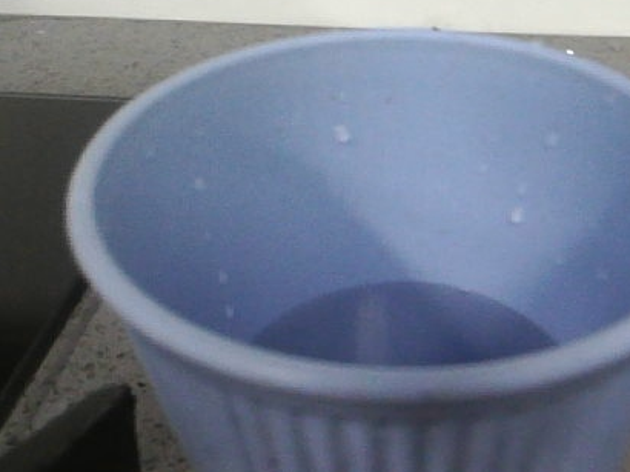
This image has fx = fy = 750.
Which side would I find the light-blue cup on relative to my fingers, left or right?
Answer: left
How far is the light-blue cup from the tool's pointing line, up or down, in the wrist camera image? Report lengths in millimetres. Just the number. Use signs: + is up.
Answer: +32
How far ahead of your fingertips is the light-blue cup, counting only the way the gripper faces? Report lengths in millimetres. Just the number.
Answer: 37
